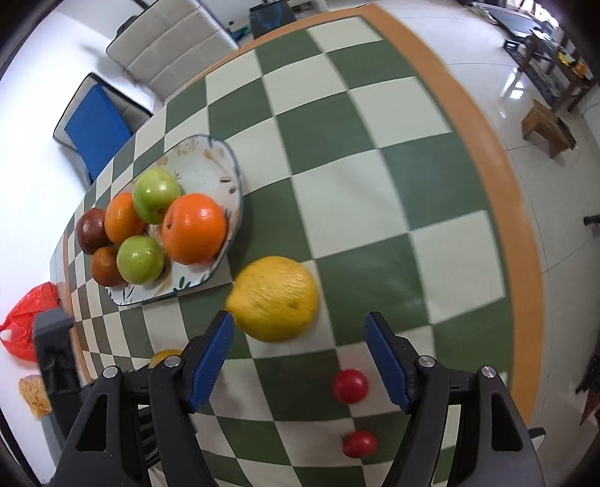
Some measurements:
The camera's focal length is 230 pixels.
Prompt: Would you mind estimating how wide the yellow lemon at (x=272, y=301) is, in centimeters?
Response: 5.5

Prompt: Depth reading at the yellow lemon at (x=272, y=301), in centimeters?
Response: 13.6

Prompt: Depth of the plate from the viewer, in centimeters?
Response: 21.4

